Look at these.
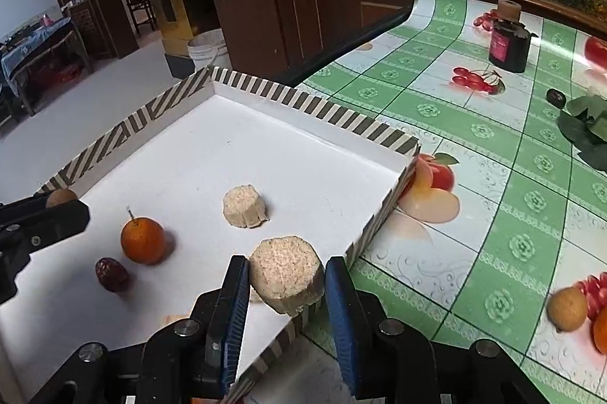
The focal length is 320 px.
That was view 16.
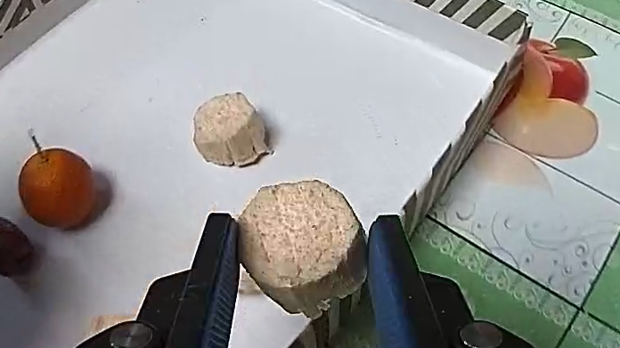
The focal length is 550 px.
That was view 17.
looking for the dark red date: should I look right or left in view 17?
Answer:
Left.
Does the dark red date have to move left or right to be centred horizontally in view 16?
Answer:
Right.
